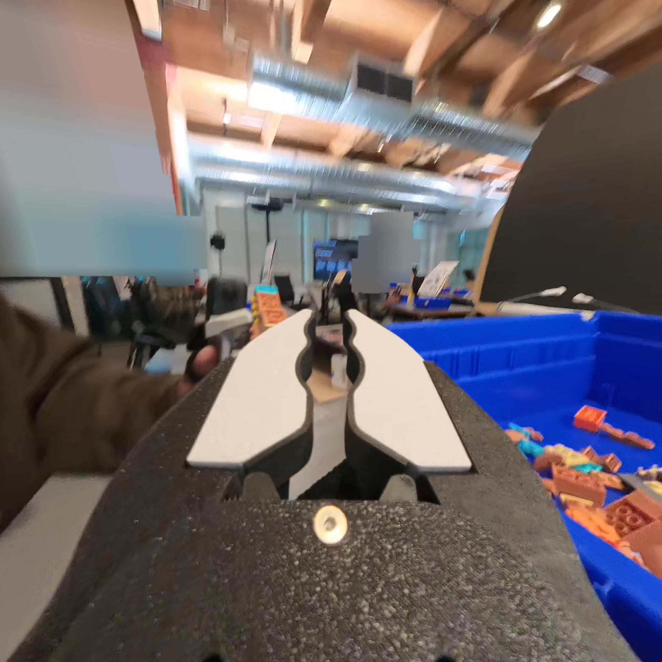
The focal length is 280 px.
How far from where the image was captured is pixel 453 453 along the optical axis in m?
0.07

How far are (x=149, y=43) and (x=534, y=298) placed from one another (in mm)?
3676

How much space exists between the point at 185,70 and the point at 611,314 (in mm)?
3707

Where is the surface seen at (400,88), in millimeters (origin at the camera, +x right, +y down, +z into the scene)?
(630, -2206, 2530)

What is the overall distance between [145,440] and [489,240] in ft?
2.15

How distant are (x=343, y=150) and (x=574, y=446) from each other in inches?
210.57

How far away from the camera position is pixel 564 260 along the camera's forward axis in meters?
0.45

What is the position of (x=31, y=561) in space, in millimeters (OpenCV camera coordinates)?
(-227, 175, 211)

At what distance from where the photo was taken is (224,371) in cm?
8.9

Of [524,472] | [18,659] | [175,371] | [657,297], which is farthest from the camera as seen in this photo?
[175,371]

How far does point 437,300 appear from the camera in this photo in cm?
262.6

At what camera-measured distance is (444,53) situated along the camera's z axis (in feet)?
8.35

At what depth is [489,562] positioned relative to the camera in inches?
1.81

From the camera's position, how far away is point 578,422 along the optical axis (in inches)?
9.98

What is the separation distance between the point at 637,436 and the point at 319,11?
3.23m

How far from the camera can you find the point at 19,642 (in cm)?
16.5

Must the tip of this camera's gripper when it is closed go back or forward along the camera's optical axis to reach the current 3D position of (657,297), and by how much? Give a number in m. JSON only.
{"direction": "forward", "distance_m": 0.207}

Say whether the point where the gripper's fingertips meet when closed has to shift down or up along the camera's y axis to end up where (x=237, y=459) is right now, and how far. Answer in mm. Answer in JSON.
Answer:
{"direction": "down", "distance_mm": 38}

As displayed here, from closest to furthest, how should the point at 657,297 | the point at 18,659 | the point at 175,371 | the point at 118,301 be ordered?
the point at 18,659, the point at 657,297, the point at 175,371, the point at 118,301

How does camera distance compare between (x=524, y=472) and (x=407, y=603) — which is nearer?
(x=407, y=603)

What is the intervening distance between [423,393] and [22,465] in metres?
0.39

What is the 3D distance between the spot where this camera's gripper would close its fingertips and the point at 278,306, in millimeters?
73

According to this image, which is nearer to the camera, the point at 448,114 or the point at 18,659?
the point at 18,659

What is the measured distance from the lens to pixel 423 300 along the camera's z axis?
2668mm

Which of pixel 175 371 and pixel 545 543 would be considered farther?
pixel 175 371

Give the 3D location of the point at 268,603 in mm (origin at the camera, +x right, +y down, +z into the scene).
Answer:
(-9, 40, 41)

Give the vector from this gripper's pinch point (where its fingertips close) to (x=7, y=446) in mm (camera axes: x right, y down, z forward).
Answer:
(-294, 113, 108)
